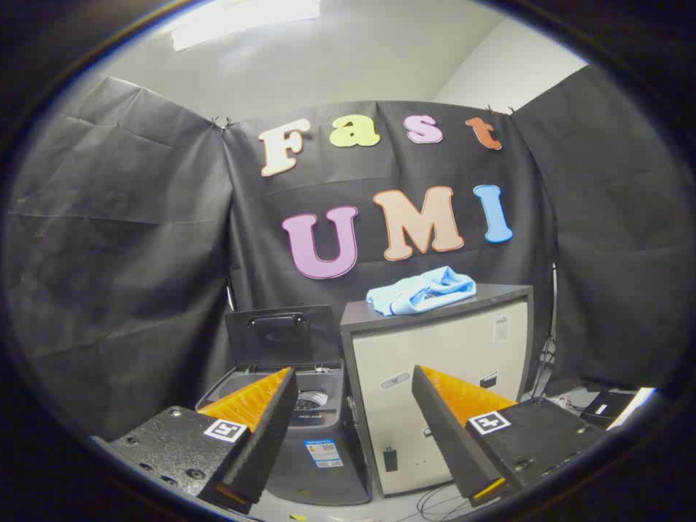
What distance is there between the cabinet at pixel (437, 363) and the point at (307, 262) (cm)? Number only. 67.7
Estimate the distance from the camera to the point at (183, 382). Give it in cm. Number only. 51.0
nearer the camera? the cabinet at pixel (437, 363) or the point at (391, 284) cabinet at pixel (437, 363)
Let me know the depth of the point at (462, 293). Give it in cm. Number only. 39.1
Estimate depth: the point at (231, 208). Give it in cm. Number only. 90.5
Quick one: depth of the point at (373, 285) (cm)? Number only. 88.9
